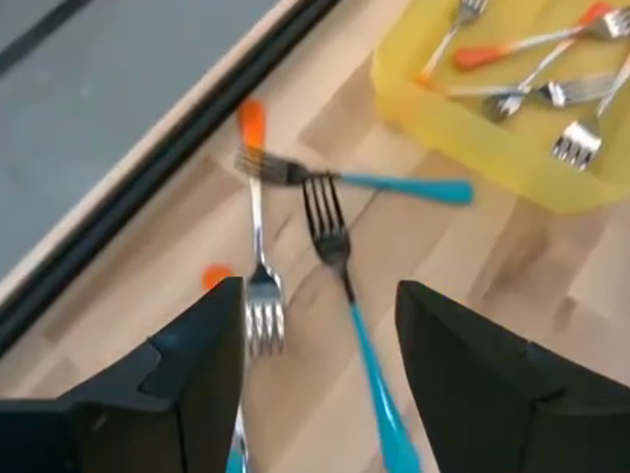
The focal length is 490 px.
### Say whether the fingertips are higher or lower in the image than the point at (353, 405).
higher

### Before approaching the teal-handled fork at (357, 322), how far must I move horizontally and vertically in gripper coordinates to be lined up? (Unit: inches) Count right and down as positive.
(1.7, 4.8)

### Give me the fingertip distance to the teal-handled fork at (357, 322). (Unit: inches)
8.9

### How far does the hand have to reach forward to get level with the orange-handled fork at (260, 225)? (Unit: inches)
9.2

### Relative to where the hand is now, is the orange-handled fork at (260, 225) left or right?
left

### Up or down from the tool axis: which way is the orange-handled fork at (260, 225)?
down

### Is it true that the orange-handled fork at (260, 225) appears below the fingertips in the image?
no

